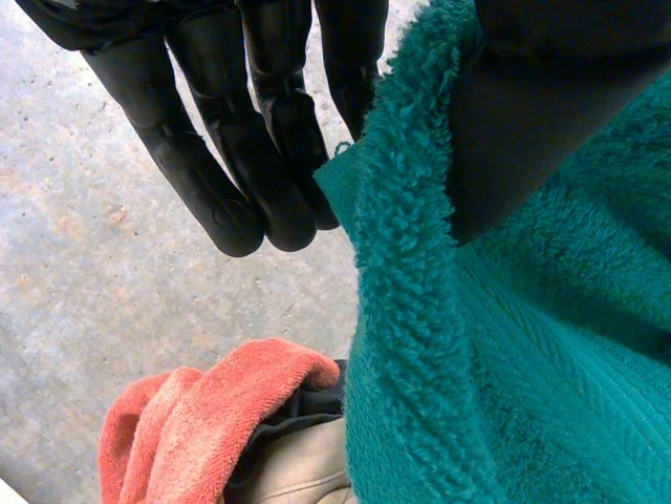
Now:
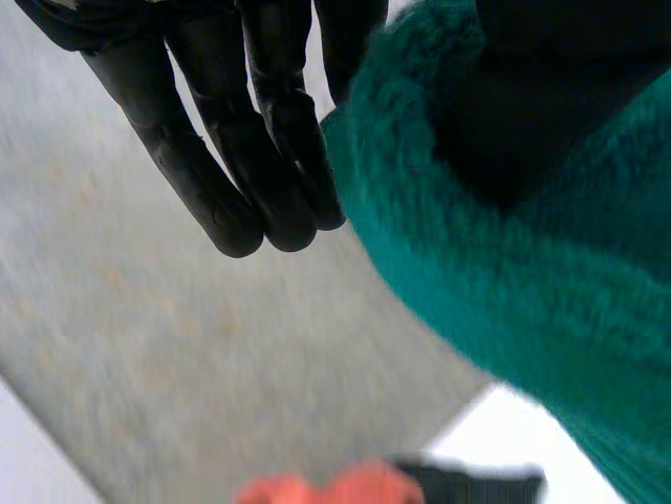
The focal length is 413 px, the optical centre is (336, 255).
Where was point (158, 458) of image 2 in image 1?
[32, 382]
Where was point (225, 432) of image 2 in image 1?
[119, 348]
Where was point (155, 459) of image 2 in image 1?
[28, 383]
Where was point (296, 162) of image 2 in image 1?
moved
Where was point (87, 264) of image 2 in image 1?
out of view
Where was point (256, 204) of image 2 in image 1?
moved
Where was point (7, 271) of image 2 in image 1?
out of view
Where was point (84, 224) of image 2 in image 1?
out of view
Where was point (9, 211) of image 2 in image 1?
out of view
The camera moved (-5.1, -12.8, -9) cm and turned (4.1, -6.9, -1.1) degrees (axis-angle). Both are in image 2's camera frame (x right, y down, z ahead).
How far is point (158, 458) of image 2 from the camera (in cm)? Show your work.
In image 1: (32, 382)
Lens distortion: small
With the camera's turn undone = (32, 382) rotated by (-4.1, 6.9, 1.1) degrees = (94, 399)
Shift in x = 94 - 158 = -64 px
Pixels from centre = 94 - 336 = -242 px
Depth = (focal length * move right - pixels from centre * move ahead) / shift = (413 * (-5.1) - (-242) * (-9)) / (-64) = (-2106.3 - 2178) / (-64) = -4284.3 / (-64) = 66.9 cm
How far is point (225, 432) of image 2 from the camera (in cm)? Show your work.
In image 1: (119, 348)
Lens distortion: small
With the camera's turn undone = (119, 348) rotated by (-4.1, 6.9, 1.1) degrees = (174, 370)
Shift in y = 370 - 432 = -62 px
Pixels from centre = 370 - 255 = 115 px
Depth = (focal length * move down - pixels from centre * move ahead) / shift = (413 * (-12.8) - 115 * (-9)) / (-62) = (-5286.4 - (-1035)) / (-62) = -4251.4 / (-62) = 68.6 cm
